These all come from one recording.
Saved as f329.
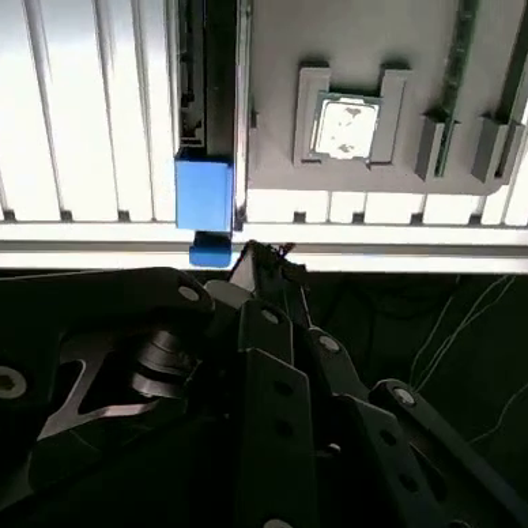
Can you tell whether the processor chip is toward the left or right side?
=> right
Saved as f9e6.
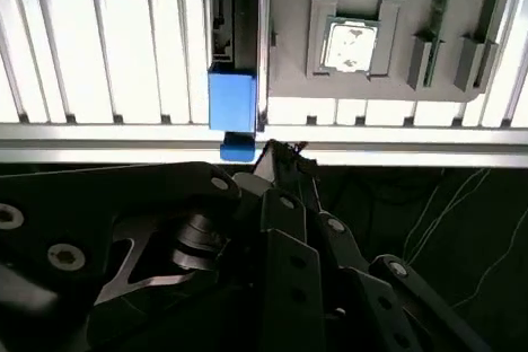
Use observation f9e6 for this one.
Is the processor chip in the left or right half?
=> right
